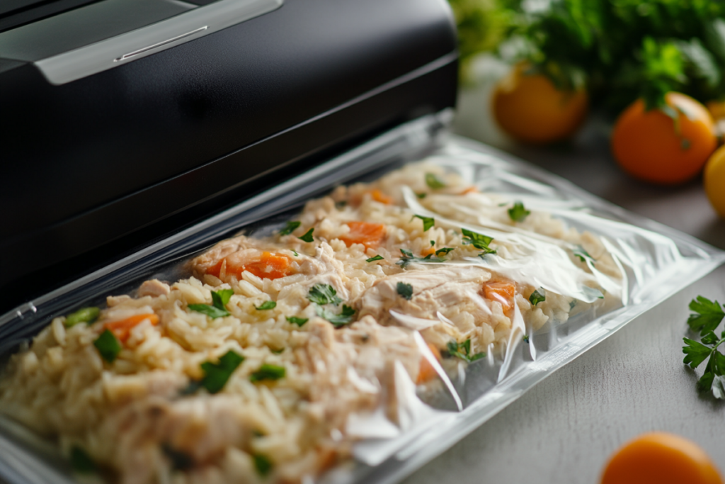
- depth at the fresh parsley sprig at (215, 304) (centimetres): 38.5
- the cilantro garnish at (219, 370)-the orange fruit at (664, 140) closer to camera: cilantro garnish
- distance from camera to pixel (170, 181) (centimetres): 40.5
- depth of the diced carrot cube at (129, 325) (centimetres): 36.8
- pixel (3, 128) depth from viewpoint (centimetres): 35.8
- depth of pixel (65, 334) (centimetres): 37.4
